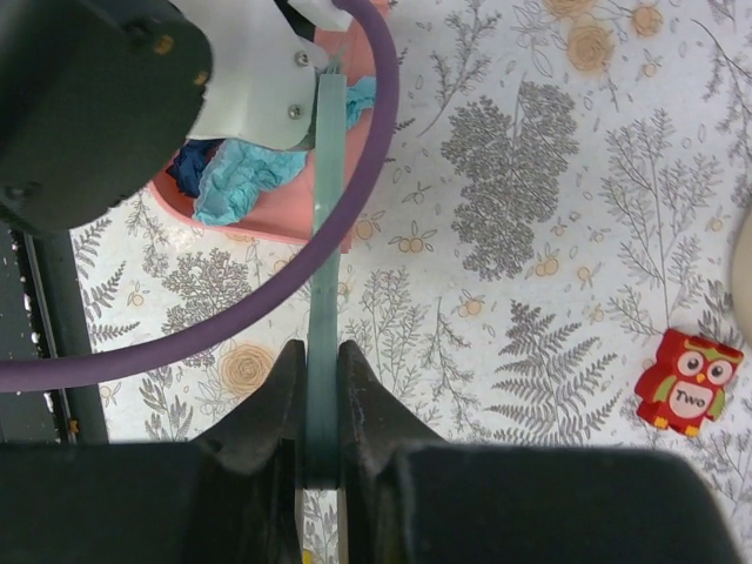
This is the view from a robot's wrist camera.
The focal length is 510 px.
The pink dustpan seen at (281, 217) won't move. To reach it, does the red toy seen at (678, 388) go up or down in the image? up
Is the width of the red toy seen at (678, 388) larger than 3 centimetres? Write 1 for yes and 0 for no. 1
I need the red toy seen at (678, 388) at the pink dustpan seen at (281, 217). Do I move it left or right in the picture? left
